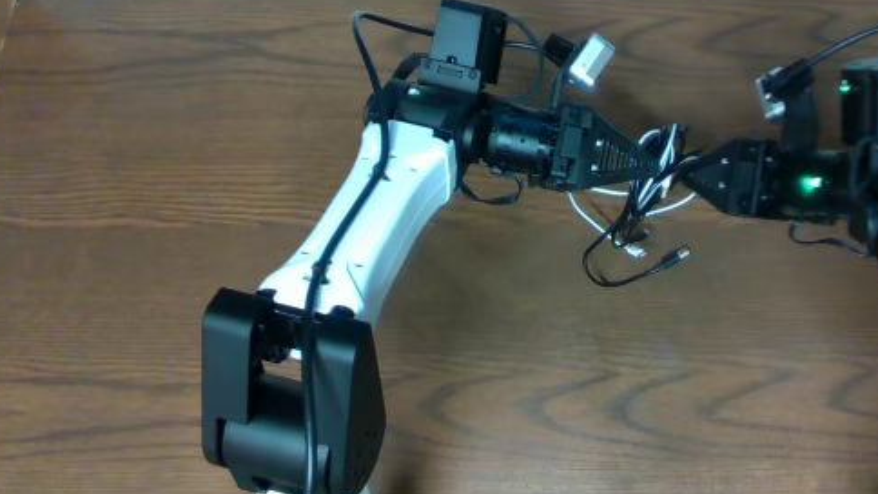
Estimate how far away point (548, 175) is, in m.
0.67
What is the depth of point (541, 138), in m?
0.69
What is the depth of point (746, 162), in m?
0.71
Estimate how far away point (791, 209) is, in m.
0.70
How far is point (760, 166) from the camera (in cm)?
68.6
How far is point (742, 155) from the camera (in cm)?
70.7
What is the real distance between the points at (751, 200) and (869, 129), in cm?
10.9
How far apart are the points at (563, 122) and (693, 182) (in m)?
0.16
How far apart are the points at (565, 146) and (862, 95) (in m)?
0.24
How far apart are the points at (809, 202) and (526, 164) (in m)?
0.24
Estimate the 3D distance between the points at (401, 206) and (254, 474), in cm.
18.9
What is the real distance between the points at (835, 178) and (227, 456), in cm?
49.2
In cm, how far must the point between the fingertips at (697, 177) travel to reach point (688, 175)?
2.5
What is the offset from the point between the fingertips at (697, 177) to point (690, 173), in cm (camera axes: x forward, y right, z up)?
-2.4, -1.1, 0.1
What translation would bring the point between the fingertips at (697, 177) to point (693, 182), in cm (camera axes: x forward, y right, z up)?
-2.8, -0.8, -0.8
